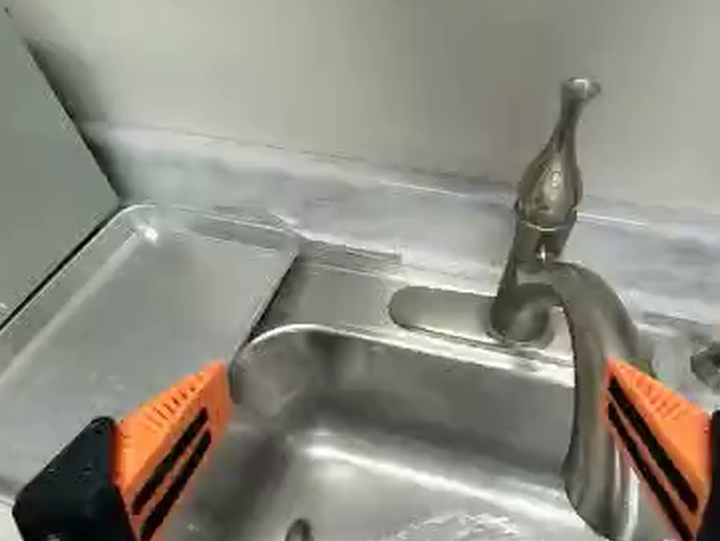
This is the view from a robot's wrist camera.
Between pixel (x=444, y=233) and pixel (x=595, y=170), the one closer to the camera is pixel (x=595, y=170).
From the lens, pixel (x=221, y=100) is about 0.511 meters away.
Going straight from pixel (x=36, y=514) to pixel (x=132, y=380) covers 0.387 meters.
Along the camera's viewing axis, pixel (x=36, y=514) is 0.111 meters out.
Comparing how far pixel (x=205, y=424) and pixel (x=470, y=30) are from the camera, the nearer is pixel (x=205, y=424).
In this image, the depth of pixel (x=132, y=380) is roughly 0.468 meters.
